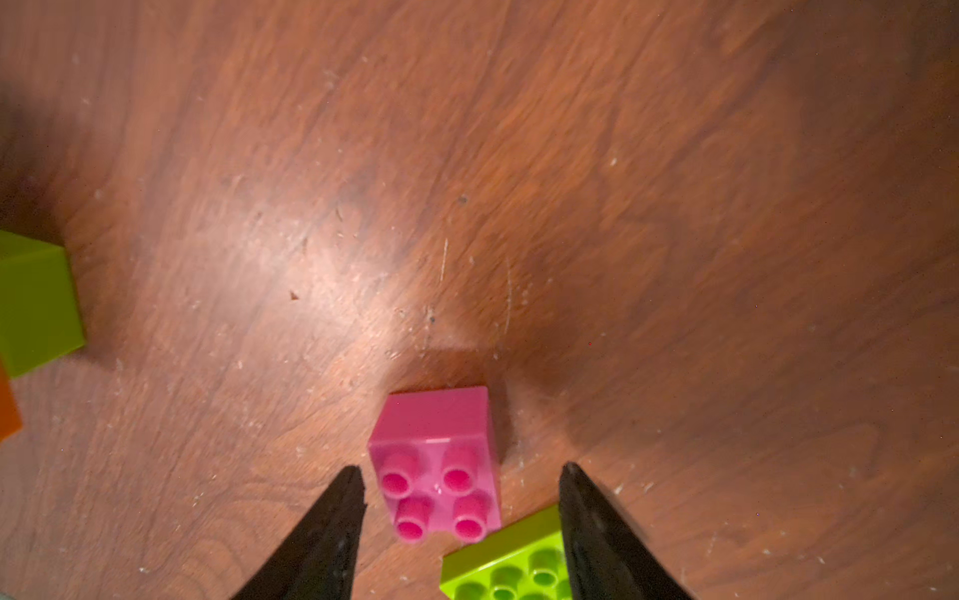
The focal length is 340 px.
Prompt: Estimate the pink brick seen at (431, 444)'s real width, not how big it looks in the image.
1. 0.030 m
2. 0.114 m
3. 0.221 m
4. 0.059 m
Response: 1. 0.030 m

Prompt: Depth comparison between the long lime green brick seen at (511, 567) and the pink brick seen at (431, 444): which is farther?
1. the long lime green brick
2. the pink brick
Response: 1. the long lime green brick

